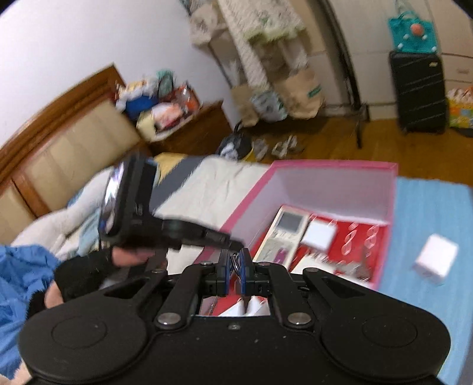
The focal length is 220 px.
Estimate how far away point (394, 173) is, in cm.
22.7
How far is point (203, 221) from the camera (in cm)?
51.9
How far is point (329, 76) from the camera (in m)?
1.36
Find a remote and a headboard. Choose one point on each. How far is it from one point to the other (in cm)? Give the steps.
Remote: pixel (285, 234), depth ~ 33.1 cm
Headboard: pixel (59, 133), depth ~ 85.1 cm
Offset across the image ~ 108.1 cm
Depth offset = 85.1 - 33.1 = 52.0 cm
Distance = sqrt(offset across the image**2 + depth offset**2) = sqrt(108.1**2 + 52.0**2) = 120.0 cm
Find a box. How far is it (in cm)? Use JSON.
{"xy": [334, 167], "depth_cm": 30.5}
